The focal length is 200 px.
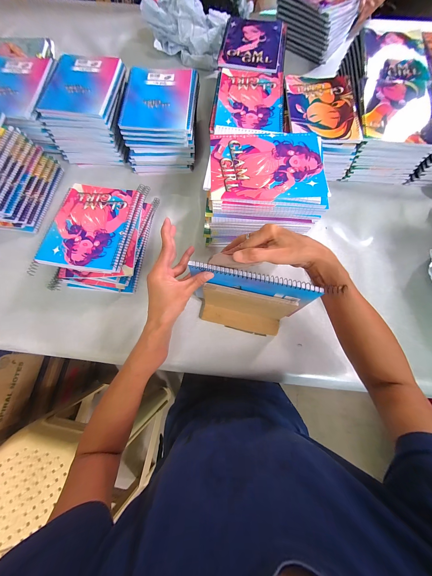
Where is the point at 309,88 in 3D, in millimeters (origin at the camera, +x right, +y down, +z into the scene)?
(223, -475, 468)

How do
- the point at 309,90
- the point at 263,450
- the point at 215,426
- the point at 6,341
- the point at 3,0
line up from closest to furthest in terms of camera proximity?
the point at 263,450, the point at 215,426, the point at 6,341, the point at 309,90, the point at 3,0

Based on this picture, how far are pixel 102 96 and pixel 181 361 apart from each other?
2.083 ft

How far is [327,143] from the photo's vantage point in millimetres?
432

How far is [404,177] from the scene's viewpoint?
503mm

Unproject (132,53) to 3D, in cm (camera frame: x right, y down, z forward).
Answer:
(-28.7, -80.6, 67.8)

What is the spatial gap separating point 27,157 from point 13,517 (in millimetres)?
861

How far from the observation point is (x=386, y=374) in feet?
0.892

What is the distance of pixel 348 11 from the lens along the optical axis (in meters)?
0.601

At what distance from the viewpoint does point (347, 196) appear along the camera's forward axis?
1.690 ft

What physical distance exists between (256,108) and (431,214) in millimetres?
510

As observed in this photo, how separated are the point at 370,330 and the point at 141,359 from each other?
1.082ft

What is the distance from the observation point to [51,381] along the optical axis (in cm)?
76.0

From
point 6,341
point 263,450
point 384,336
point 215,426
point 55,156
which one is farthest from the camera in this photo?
point 55,156

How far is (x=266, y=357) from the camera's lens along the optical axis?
0.398 metres

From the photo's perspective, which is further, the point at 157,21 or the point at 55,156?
the point at 157,21

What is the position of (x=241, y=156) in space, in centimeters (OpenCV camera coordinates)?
(4.6, -23.8, 35.6)

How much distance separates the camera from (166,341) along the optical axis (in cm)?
30.3

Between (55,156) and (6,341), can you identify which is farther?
(55,156)

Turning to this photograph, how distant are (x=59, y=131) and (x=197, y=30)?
1.706 ft

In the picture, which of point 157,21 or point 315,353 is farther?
point 157,21

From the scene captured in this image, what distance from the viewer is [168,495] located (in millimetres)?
197

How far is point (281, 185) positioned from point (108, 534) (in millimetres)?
481
